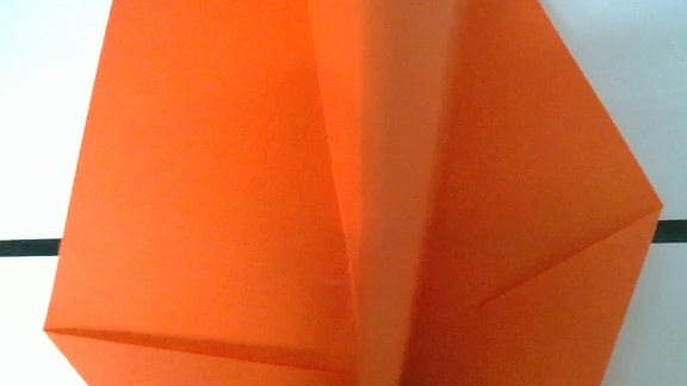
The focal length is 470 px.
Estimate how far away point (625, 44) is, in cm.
8.1
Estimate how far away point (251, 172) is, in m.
0.09
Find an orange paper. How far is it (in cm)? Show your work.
Position in the image: (444, 261)
Edge pixels: (76, 174), (632, 287)
Size in the image = sqrt((632 - 76)^2 + (287 - 174)^2) = 567 px
Physical size ≈ 11.2 cm
Distance from the camera = focal length * physical size / size in the image = 470 * 11.2 / 567 = 9.3 cm
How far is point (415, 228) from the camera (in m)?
0.09
